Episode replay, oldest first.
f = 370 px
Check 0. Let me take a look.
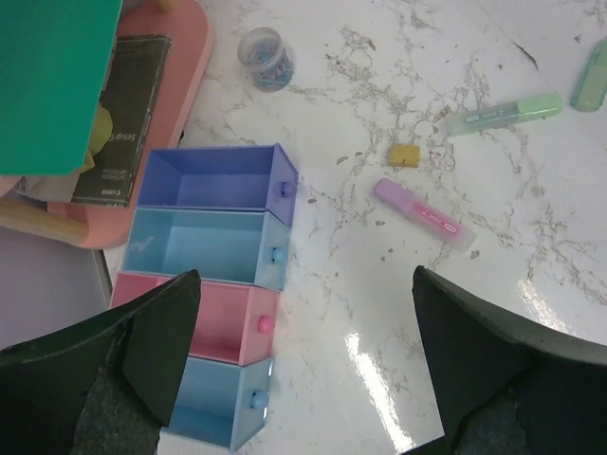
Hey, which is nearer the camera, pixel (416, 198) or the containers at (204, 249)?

pixel (416, 198)

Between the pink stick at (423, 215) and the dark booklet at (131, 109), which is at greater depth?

dark booklet

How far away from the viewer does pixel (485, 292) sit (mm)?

376

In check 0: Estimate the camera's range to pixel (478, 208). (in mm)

397

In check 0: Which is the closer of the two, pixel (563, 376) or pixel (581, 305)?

pixel (563, 376)

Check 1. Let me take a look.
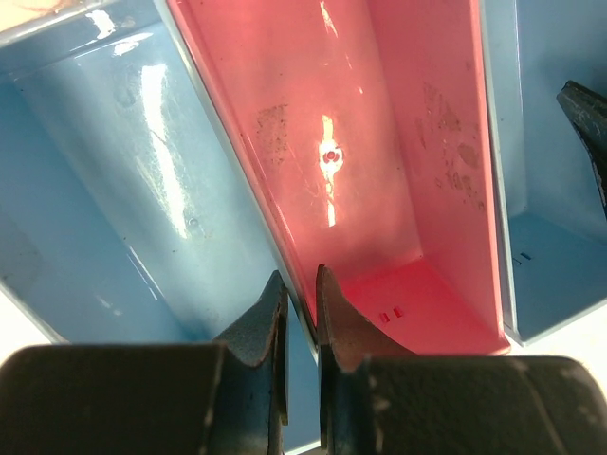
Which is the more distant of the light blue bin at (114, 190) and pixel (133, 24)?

light blue bin at (114, 190)

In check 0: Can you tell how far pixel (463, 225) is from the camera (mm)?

393

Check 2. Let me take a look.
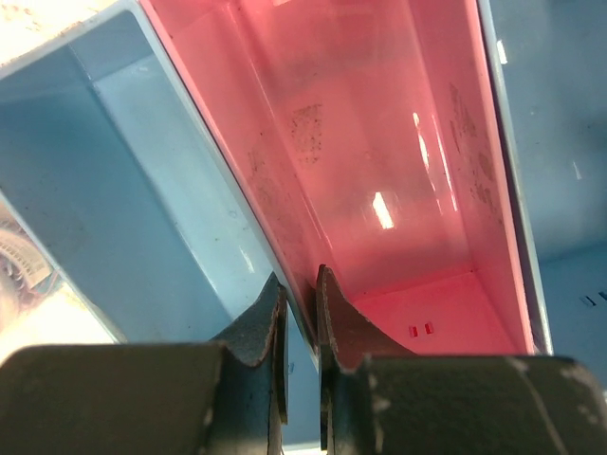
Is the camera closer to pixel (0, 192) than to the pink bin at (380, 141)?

yes

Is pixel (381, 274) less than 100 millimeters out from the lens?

no

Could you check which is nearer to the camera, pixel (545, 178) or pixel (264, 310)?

pixel (264, 310)

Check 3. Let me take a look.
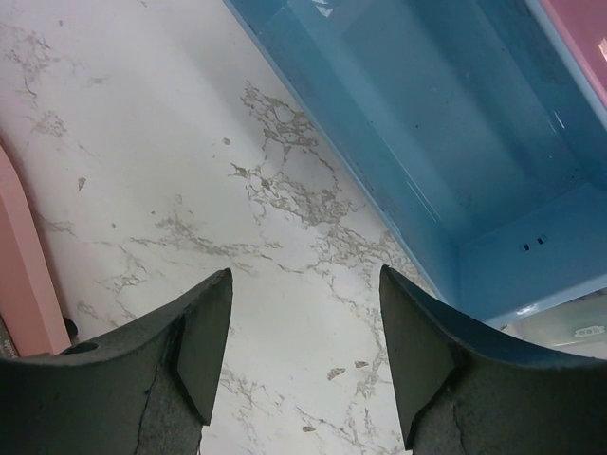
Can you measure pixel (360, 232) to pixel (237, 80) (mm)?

112

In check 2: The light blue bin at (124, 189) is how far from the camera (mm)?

178

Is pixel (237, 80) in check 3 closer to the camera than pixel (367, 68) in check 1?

no

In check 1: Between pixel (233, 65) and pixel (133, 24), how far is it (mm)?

42

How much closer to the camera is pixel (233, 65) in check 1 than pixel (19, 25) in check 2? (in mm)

38

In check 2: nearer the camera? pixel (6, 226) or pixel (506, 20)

pixel (506, 20)

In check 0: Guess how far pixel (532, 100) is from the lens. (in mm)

394

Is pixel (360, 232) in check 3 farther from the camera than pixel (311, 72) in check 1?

yes

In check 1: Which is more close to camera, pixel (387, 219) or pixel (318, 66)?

pixel (318, 66)

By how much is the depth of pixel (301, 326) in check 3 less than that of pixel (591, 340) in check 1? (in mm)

50

